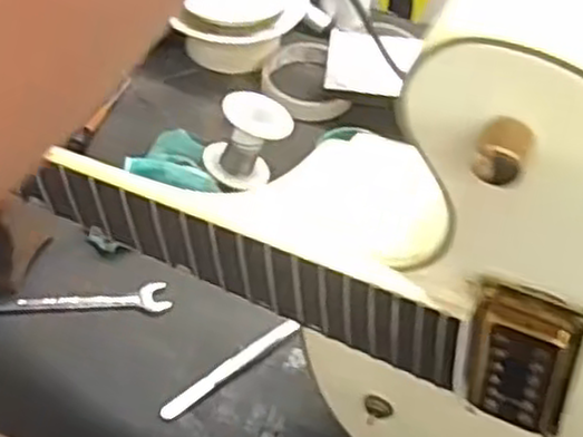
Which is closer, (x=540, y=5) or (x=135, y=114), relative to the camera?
(x=540, y=5)

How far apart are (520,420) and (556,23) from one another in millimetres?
174

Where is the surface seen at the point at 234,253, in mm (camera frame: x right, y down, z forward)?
(-28, 17, 402)

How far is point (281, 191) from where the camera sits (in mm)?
399

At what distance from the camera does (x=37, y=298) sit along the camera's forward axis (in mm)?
554

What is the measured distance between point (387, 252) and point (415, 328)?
3.6cm

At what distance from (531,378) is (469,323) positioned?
0.03m

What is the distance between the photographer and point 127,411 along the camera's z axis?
504 millimetres

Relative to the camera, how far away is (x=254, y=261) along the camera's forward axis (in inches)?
15.30

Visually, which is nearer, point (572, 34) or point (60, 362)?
point (572, 34)

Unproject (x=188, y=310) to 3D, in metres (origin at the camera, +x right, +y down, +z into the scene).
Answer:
(-0.070, 0.063, 0.553)

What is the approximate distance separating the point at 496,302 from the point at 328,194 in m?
0.10

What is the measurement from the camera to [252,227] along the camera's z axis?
38.3 cm

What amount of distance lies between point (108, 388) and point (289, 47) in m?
0.37

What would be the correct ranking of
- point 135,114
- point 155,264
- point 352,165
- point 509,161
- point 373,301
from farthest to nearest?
point 135,114, point 155,264, point 352,165, point 373,301, point 509,161

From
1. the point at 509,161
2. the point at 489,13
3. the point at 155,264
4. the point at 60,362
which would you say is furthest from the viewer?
the point at 155,264

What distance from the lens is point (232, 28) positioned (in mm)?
685

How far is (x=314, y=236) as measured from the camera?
14.88 inches

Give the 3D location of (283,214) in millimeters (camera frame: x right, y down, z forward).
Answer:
(-4, -2, 388)

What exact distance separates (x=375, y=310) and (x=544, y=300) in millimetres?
77

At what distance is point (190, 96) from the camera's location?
0.69 metres

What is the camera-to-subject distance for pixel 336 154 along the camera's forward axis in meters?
0.41
